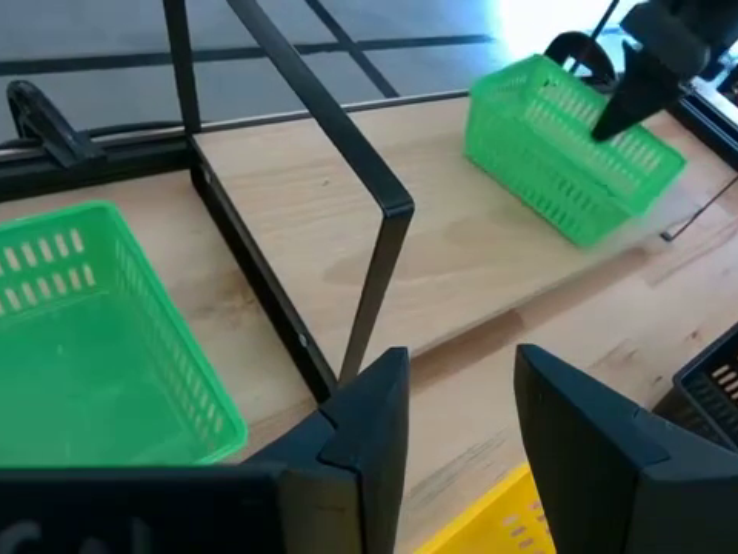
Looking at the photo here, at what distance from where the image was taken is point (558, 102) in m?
0.393

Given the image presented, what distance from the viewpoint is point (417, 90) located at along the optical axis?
6.861 ft

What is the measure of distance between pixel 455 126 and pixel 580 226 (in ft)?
0.454

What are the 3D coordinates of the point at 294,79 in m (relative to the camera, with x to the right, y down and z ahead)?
(-0.026, -0.069, 0.178)

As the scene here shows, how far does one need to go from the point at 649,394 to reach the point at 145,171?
1.325 feet

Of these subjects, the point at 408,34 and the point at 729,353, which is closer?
the point at 729,353

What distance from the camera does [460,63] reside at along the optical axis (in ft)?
7.625

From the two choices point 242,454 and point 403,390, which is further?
point 242,454

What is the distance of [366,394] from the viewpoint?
8.0 centimetres

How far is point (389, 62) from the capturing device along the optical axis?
2171mm

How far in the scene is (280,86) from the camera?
188.8 cm

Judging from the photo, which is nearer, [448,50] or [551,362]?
[551,362]

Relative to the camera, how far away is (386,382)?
0.084 meters

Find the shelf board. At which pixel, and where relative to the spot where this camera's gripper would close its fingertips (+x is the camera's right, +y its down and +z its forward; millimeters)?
(322, 231), offset (-49, -49, 211)

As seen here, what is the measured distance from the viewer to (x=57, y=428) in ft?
0.850

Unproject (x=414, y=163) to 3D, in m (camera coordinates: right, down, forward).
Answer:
(0.035, -0.086, 0.379)

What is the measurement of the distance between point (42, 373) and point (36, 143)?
162mm
